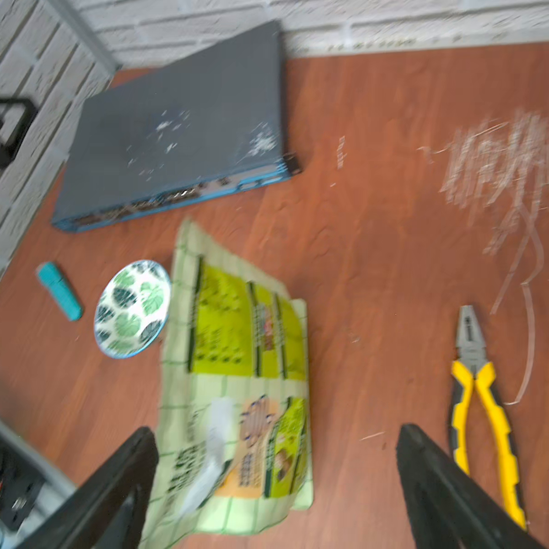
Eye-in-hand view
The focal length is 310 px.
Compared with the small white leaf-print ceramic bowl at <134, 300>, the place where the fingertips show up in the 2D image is lower.
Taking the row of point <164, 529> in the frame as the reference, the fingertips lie above it.
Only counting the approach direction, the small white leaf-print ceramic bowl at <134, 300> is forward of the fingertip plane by 32.7 centimetres.
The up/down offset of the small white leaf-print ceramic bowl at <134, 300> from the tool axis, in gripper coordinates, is 15.5 centimetres down.
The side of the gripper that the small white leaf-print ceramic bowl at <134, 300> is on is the left.
